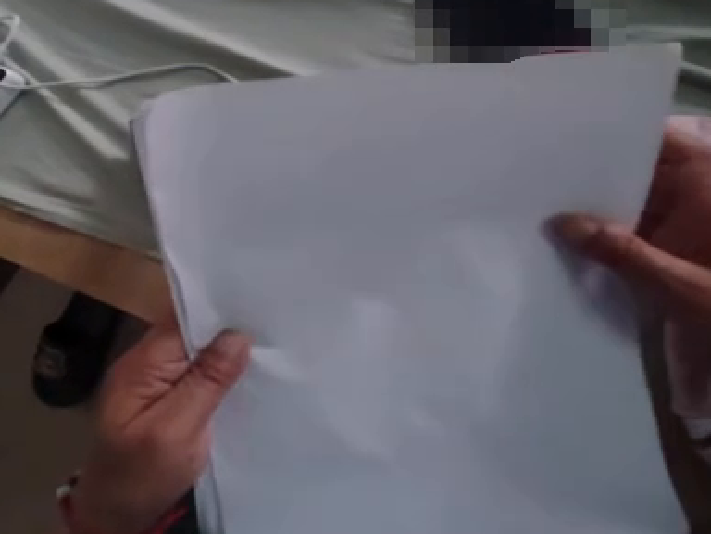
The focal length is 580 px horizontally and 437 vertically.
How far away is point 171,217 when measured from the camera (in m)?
0.214

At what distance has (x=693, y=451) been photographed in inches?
13.16

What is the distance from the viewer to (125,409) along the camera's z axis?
0.802 feet

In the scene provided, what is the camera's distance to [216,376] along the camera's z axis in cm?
25.9

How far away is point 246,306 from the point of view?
26.5 centimetres

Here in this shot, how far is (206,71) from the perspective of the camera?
43.9 centimetres

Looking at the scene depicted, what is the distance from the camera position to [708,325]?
0.268 meters

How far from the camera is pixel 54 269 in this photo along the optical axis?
431 mm

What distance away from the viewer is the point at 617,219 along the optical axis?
10.76 inches
